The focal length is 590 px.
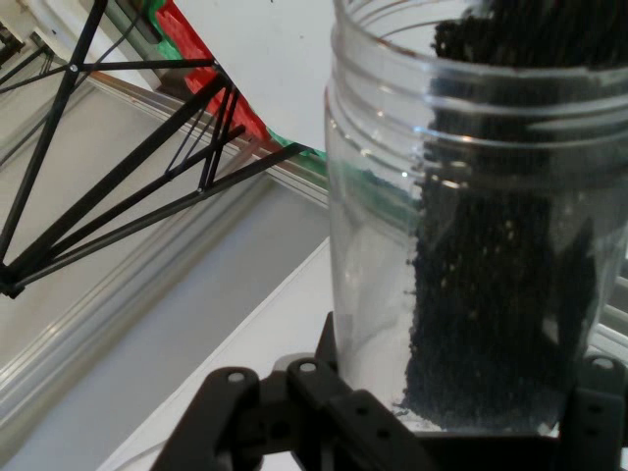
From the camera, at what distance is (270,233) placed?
1013 millimetres

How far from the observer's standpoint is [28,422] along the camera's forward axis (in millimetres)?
1059

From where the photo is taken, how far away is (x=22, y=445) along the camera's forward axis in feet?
3.300

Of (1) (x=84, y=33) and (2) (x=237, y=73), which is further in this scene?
(1) (x=84, y=33)

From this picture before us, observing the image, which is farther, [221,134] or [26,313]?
[26,313]

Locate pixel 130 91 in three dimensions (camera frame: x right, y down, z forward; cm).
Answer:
(-61.6, -48.4, 200.2)

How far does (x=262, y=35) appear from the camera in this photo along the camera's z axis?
56.3 cm

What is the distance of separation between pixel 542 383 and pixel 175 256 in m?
1.022

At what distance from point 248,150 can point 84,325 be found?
435mm

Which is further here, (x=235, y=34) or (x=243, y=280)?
(x=243, y=280)

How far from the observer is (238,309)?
91.9cm

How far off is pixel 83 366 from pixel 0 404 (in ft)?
0.522

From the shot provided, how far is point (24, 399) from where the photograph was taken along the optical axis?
41.60 inches

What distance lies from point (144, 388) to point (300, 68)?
595mm

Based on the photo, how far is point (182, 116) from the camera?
88.1cm

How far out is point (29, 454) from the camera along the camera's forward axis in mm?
973

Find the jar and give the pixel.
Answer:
(471,235)

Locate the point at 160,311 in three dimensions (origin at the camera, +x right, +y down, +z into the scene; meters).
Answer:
(-0.270, 0.134, 1.048)
